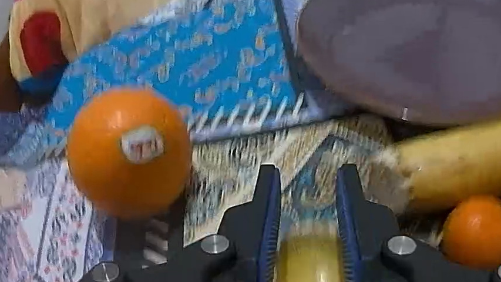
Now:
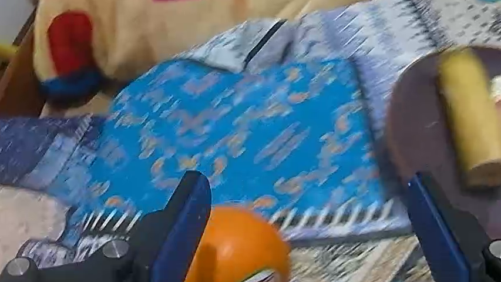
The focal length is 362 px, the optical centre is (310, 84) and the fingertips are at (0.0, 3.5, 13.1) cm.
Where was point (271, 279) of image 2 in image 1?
[156, 144]
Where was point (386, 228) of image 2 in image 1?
[297, 119]
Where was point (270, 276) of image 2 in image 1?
[154, 139]
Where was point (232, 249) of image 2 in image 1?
[122, 116]
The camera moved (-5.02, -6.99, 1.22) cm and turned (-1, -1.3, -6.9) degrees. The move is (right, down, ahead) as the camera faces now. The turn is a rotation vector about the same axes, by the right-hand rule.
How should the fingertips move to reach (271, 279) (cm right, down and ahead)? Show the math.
Match in image 1: (156, 144)
Lens distortion: too large to triangulate
Depth by eye ≈ 13.6 cm
Right of the camera ≈ -1.6 cm
Down from the camera ≈ 8.2 cm
From the fingertips = (right, down, depth) - fingertips = (-1.6, 8.2, 13.6) - (0.0, 3.5, 13.1) = (-1.6, 4.7, 0.5) cm
Between the fingers? no
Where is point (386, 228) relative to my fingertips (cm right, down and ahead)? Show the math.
Match in image 1: (297, 119)
Lens distortion: too large to triangulate
Depth by eye ≈ 20.2 cm
Right of the camera ≈ 4.6 cm
Down from the camera ≈ 8.7 cm
From the fingertips = (right, down, depth) - fingertips = (4.6, 8.7, 20.2) - (0.0, 3.5, 13.1) = (4.6, 5.2, 7.1) cm
Between the fingers? no
